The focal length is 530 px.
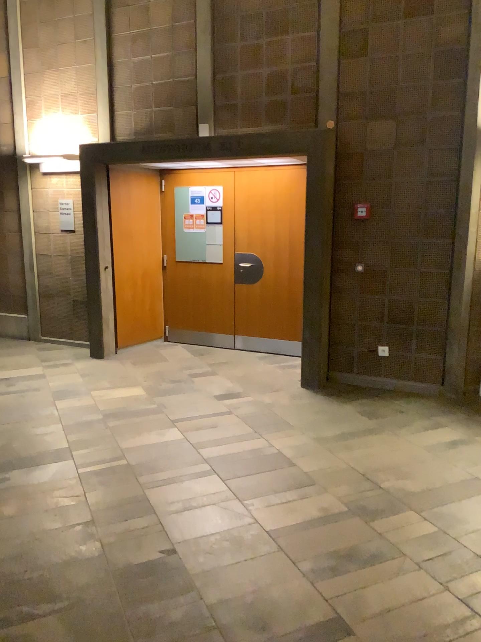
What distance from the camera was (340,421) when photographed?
403 cm

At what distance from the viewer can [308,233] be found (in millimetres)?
4770

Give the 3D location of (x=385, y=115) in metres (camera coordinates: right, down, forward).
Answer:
(1.24, -1.68, 4.50)

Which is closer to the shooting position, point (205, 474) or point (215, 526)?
point (215, 526)

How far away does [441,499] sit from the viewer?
292 cm

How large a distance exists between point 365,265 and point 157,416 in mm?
2256

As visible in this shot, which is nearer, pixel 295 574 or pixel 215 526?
pixel 295 574

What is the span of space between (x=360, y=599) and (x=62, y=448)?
214 centimetres

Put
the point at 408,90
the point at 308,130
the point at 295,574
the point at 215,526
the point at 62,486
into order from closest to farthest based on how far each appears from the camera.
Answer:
the point at 295,574 < the point at 215,526 < the point at 62,486 < the point at 408,90 < the point at 308,130

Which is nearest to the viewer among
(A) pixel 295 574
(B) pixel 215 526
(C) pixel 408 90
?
(A) pixel 295 574

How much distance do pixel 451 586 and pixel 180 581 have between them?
1134 millimetres

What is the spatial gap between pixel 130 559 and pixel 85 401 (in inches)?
85.8

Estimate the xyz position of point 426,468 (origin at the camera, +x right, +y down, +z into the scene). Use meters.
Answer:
(1.14, 0.95, 3.26)

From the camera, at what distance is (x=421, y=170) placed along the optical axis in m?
4.46

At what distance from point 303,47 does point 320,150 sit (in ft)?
3.05

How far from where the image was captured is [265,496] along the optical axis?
2.93m

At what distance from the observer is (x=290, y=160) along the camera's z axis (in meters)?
4.69

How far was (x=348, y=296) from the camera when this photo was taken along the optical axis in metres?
4.88

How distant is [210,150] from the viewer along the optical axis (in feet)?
15.9

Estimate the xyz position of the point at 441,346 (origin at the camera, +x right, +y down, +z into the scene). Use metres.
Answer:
(1.76, 0.28, 4.64)

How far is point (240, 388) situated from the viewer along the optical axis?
189 inches

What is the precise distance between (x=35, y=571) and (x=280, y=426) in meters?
2.03

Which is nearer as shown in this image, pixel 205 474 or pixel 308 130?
pixel 205 474
